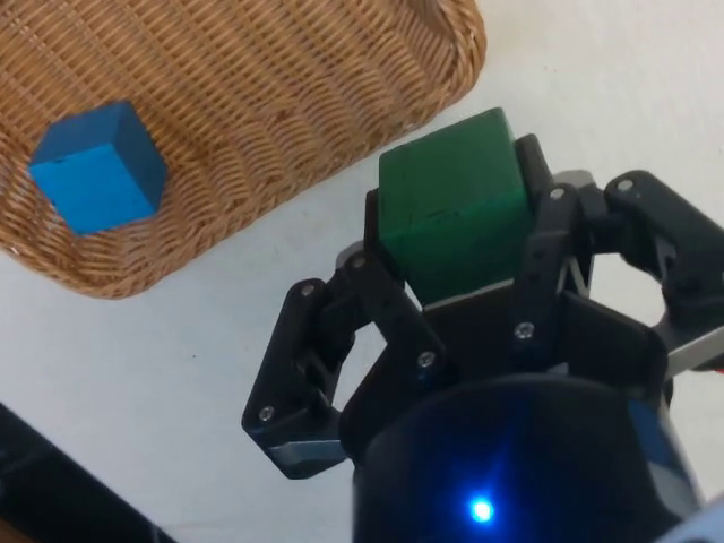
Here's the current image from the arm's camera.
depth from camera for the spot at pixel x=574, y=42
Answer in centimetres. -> I'd say 39.9 cm.
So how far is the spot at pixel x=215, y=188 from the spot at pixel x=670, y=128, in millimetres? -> About 285 mm, straight-line.
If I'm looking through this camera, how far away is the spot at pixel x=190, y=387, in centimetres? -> I'd estimate 58.3 cm.
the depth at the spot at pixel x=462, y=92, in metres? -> It's about 0.354 m away.
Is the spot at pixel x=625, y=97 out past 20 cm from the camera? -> Yep.
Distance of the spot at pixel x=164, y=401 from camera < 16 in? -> Nope.
